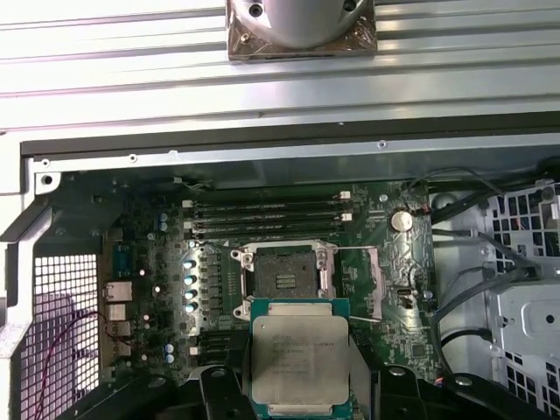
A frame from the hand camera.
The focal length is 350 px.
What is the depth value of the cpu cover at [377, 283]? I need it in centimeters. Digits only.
32.7
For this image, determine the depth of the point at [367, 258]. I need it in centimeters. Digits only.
33.2
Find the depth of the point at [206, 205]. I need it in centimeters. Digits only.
33.6
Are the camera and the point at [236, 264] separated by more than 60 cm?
No.
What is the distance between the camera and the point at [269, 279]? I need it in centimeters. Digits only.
33.0
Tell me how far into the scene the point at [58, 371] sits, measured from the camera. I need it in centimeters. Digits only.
24.2
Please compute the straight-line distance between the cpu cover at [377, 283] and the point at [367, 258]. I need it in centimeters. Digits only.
2.4
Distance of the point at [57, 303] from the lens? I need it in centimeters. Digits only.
24.7
